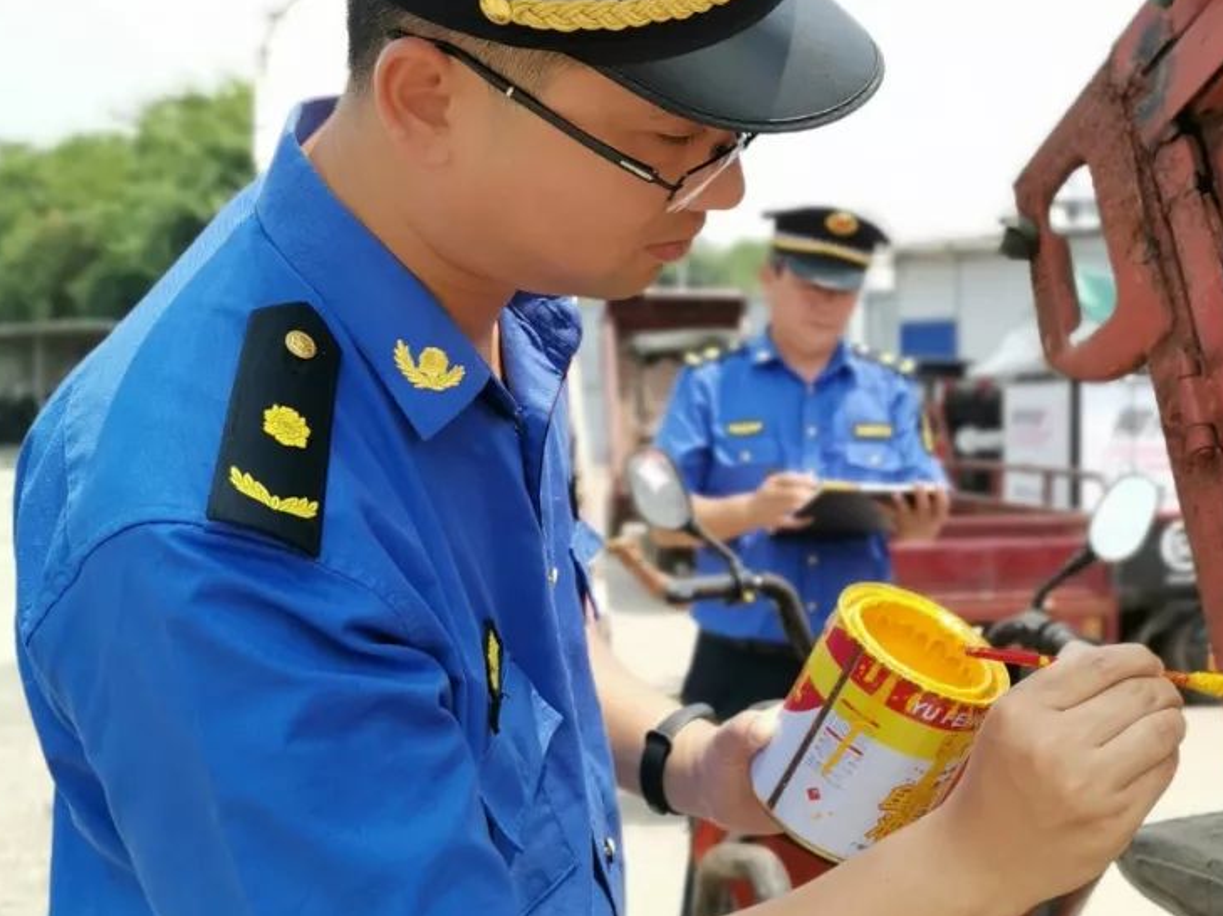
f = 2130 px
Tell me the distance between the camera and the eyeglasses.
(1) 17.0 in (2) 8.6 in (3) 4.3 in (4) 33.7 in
4
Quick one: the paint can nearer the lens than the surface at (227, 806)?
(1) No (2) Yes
1
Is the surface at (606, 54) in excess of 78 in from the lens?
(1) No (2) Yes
1
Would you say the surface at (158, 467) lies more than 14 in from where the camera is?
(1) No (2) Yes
2
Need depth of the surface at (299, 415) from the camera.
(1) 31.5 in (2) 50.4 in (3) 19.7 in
1
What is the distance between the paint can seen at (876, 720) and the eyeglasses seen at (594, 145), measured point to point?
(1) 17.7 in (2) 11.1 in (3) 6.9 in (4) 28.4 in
2
